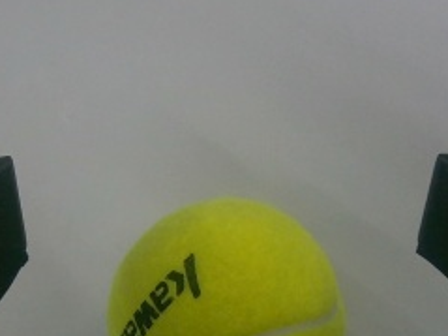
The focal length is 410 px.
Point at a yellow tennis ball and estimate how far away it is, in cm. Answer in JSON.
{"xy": [227, 301], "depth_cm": 9.0}
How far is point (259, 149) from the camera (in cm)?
17.4
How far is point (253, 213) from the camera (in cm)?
10.7
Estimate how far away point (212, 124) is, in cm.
18.4
